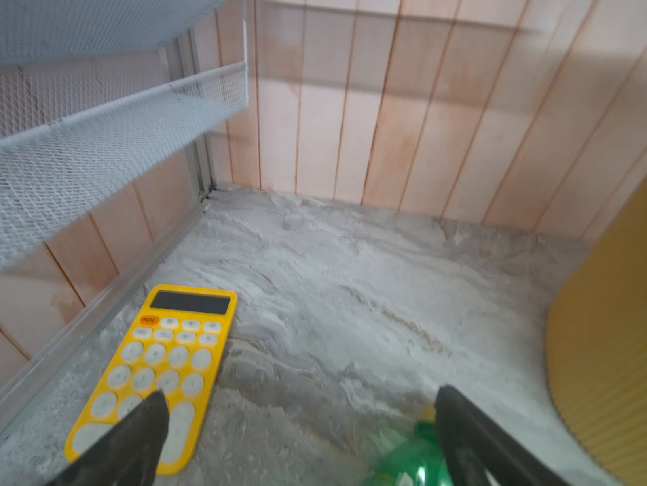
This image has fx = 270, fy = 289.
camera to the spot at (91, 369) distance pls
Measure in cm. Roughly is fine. The camera depth at the spot at (91, 369) is 21 centimetres.
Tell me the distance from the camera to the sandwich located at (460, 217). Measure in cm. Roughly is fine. The camera can't see the sandwich from here.
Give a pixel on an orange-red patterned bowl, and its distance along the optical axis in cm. There isn't an orange-red patterned bowl in this view.
